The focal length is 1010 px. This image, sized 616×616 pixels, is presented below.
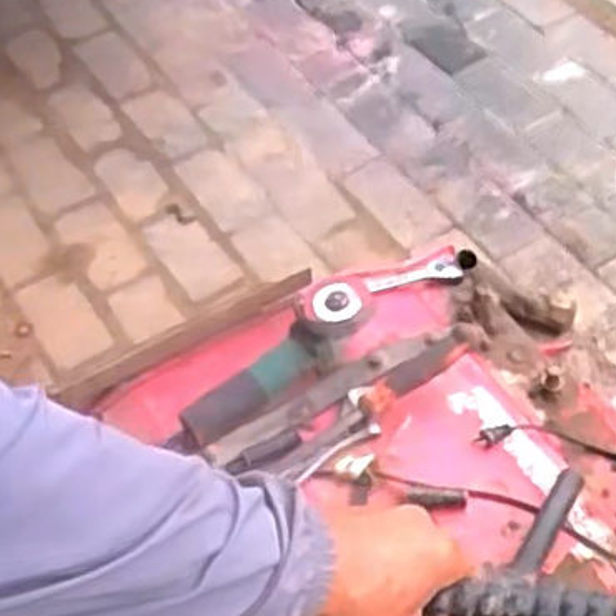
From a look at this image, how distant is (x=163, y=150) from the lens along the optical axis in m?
2.596

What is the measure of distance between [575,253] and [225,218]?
2.819 ft

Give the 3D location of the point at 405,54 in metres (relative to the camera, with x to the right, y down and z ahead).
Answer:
(0.280, -0.726, 2.874)

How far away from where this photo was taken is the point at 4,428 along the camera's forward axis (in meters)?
0.377

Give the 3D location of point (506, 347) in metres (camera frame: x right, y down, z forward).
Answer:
(0.296, 0.058, 1.481)

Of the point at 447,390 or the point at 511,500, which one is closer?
the point at 511,500

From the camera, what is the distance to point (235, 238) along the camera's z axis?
248.1 cm

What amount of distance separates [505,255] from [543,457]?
115.8cm

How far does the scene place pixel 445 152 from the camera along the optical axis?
2.620 m

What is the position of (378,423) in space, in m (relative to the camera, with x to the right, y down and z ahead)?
(0.095, 0.153, 1.342)

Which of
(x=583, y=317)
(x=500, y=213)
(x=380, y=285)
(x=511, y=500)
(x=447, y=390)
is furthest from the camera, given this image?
(x=500, y=213)

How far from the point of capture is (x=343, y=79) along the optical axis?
2920 mm

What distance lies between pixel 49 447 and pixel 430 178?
7.333 feet

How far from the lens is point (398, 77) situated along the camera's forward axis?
2.832 m

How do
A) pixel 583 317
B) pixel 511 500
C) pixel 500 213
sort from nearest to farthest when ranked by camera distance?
pixel 511 500 → pixel 583 317 → pixel 500 213

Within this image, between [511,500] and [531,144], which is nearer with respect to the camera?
[511,500]

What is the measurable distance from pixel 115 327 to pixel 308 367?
1.082 meters

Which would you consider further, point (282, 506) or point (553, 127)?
point (553, 127)

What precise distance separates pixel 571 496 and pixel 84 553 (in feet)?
3.059

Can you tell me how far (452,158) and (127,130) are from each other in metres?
0.862

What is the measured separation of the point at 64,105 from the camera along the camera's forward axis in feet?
9.401

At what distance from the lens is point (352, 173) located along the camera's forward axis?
102.24 inches

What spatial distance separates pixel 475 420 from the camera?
1357 mm
